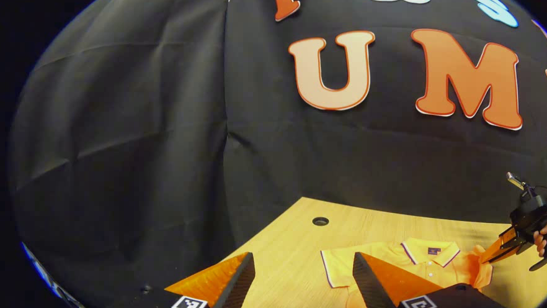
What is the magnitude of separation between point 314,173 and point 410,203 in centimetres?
36.3

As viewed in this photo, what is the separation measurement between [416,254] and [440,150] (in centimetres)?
34.6

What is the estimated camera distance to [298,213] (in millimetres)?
632

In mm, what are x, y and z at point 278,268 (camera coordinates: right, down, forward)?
(3, 285, 372)

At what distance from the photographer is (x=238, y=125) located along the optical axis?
2.523 feet

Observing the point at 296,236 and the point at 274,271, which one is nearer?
the point at 274,271

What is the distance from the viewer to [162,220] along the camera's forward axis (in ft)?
1.997

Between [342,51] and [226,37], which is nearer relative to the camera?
[342,51]

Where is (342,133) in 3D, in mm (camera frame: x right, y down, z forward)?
(217, -79, 606)

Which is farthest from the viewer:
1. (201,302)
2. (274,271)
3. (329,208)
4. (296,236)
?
(329,208)

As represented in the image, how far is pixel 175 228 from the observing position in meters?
0.638

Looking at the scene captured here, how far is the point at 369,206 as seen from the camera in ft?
1.977

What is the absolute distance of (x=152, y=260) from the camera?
0.553 m

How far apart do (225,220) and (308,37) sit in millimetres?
863

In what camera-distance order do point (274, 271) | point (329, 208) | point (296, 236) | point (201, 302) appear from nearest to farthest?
point (201, 302), point (274, 271), point (296, 236), point (329, 208)

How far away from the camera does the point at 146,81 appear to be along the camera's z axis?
0.538m

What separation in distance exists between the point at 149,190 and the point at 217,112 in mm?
421

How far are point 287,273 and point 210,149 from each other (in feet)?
1.860

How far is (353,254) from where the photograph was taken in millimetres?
384

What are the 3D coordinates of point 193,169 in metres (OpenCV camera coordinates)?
(-0.299, 0.058, 0.699)

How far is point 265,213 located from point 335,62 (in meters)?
0.681

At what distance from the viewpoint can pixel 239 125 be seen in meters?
0.767

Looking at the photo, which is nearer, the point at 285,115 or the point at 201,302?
the point at 201,302
